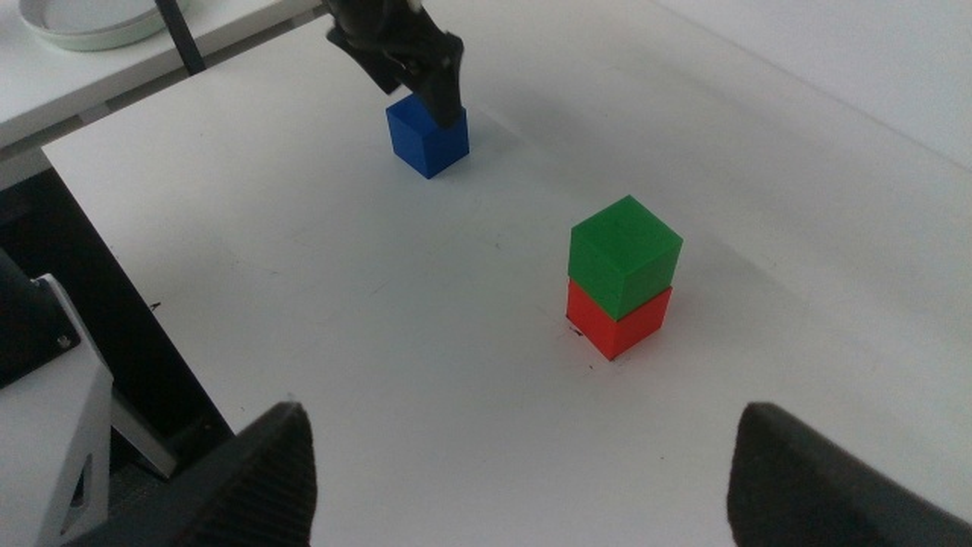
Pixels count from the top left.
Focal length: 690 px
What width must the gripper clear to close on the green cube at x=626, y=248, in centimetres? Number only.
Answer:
6.9
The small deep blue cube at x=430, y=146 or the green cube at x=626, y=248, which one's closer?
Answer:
green cube
